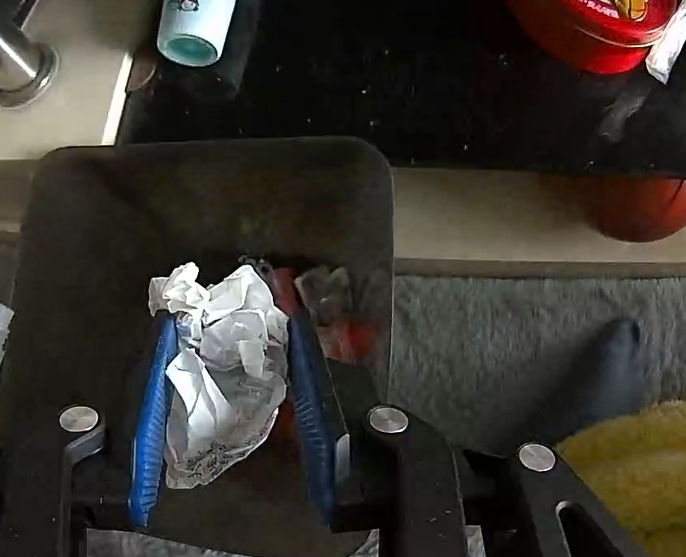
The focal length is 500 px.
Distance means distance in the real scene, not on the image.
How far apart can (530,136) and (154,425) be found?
23.8 centimetres

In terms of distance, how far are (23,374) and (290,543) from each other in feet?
0.511

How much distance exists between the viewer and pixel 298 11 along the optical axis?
26.9cm

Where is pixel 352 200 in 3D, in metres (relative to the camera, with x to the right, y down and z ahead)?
(0.005, -0.034, 0.218)

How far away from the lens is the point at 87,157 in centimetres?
23.0

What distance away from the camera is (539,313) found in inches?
17.16

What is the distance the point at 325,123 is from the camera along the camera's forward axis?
0.834 feet

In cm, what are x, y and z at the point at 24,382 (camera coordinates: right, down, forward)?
(-15.7, 5.9, 21.4)

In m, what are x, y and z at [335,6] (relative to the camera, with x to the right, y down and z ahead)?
(0.002, -0.162, 0.270)

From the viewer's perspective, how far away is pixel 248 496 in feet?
0.664

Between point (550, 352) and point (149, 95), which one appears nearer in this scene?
point (149, 95)

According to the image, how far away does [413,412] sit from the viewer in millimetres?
426

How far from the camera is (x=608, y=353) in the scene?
411 millimetres

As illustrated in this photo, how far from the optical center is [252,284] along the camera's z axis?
0.126 meters

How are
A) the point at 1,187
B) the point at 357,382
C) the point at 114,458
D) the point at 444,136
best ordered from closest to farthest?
the point at 114,458, the point at 357,382, the point at 444,136, the point at 1,187

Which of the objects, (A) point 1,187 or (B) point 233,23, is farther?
(A) point 1,187

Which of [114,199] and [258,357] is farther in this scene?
[114,199]

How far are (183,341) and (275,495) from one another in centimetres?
12.0

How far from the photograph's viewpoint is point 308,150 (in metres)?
0.223

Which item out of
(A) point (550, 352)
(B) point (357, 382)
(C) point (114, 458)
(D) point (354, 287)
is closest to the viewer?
(C) point (114, 458)

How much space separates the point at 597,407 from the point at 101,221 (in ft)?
1.348

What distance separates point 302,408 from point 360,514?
2.7 centimetres

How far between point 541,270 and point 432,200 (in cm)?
12.0
